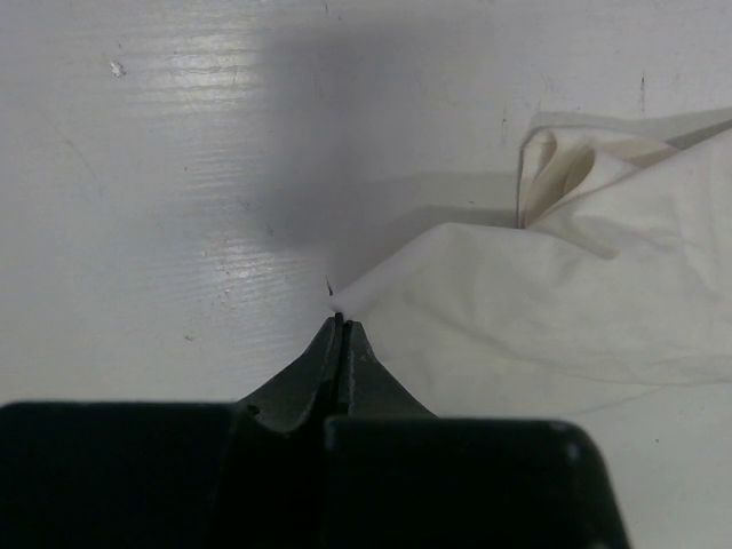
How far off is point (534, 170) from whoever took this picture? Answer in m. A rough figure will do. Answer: 0.20 m
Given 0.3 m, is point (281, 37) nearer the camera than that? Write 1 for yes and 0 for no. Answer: 1
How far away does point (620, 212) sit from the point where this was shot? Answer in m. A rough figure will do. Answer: 0.20 m
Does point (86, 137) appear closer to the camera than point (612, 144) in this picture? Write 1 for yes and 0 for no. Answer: 1
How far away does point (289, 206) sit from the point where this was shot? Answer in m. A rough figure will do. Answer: 0.19 m
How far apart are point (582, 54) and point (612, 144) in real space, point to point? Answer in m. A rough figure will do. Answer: 0.04 m
